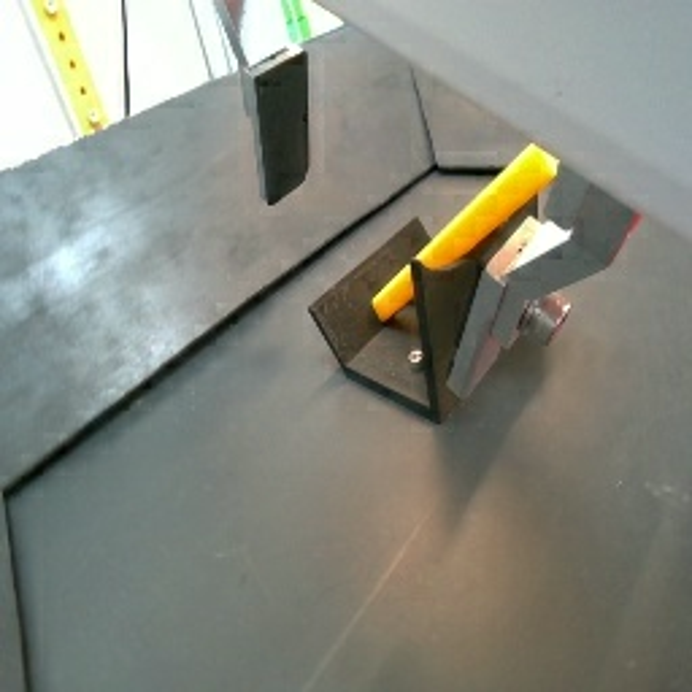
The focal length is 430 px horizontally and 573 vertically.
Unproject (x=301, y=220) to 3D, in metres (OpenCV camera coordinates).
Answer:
(-0.039, -0.102, 0.450)

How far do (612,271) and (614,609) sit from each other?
200mm

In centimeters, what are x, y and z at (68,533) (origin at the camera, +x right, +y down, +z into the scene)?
(-16.7, 8.6, 26.0)

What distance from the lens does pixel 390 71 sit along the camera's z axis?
22.70 inches

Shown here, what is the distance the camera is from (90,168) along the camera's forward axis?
15.58 inches

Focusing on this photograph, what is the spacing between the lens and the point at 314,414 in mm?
275

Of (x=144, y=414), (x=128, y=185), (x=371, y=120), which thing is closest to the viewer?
(x=144, y=414)

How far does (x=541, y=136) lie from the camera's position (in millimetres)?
67

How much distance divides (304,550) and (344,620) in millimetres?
37

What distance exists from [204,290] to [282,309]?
7.3 cm

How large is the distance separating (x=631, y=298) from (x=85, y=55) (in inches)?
21.05

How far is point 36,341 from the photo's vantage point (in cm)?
33.3

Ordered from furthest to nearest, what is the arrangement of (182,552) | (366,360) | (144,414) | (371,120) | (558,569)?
(371,120) → (144,414) → (366,360) → (182,552) → (558,569)

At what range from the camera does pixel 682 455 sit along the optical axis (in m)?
0.185

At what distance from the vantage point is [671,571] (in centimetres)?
15.5

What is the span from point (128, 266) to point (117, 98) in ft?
0.764

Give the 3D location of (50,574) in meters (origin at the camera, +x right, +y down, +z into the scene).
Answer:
(-0.165, 0.097, 0.241)

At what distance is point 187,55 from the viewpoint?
1.772 ft

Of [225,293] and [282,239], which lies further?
[282,239]

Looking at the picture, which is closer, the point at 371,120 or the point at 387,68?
the point at 371,120

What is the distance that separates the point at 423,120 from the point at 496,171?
0.446 feet

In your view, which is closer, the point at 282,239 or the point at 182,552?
the point at 182,552

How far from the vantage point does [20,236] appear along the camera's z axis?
13.96 inches
